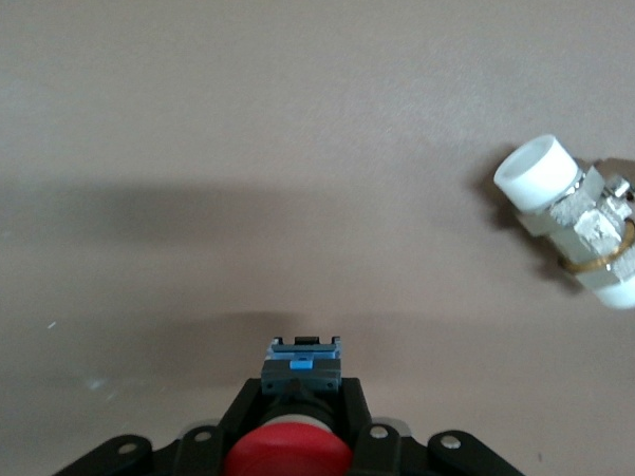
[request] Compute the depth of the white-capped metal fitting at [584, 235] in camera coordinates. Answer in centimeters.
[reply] Roughly 19 cm.
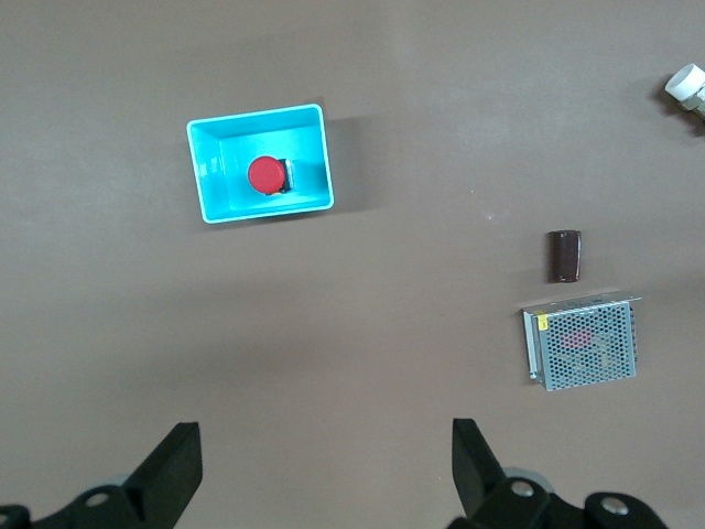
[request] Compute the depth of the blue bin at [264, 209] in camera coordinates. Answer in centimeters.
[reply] Roughly 50 cm.
